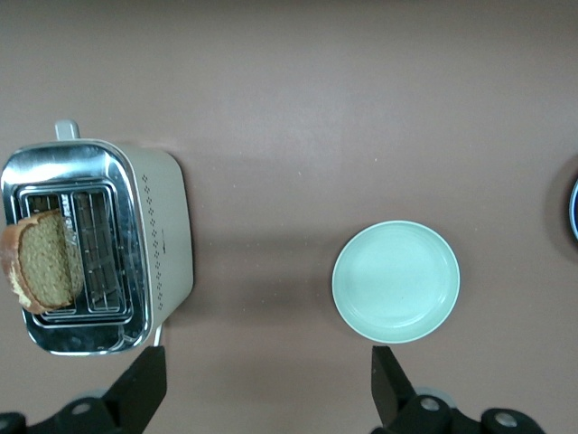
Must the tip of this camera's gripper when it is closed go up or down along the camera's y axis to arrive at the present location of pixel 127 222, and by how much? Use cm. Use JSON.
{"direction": "up", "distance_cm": 6.0}

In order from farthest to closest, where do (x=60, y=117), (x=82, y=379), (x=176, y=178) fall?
(x=82, y=379)
(x=60, y=117)
(x=176, y=178)

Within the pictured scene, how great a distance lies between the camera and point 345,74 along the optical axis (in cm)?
52.8

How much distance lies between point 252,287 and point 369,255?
0.198m

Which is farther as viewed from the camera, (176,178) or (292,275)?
(292,275)

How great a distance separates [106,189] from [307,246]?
305 millimetres

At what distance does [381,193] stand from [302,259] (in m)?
0.163

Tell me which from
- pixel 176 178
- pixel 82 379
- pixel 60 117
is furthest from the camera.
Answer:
pixel 82 379

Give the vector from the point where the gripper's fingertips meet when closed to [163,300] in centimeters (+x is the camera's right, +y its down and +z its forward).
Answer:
(-15.2, 3.8, 27.5)

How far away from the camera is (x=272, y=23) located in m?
0.521

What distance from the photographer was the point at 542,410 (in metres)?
0.590

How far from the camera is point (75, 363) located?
612 millimetres

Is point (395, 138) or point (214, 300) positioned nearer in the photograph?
point (395, 138)

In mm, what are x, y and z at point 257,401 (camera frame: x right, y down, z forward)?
(-59, 316, 607)

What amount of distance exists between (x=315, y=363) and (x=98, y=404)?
531 mm

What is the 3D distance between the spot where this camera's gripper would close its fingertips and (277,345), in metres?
0.453

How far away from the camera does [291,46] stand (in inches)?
20.66

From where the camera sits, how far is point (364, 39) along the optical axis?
1.705 feet

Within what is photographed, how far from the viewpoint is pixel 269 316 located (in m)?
0.585

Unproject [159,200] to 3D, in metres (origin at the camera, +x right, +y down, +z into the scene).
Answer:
(-0.168, -0.026, 0.444)

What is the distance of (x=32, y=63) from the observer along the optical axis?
1.775ft

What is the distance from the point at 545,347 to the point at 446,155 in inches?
14.27

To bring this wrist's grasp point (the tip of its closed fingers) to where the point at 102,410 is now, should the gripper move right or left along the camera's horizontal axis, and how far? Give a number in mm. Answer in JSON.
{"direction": "left", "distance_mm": 46}

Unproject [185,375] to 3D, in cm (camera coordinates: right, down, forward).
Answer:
(-18.5, 26.9, 60.5)

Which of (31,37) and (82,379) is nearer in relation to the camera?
(31,37)

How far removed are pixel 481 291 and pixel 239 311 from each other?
1.307ft

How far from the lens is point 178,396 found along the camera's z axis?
0.611 meters
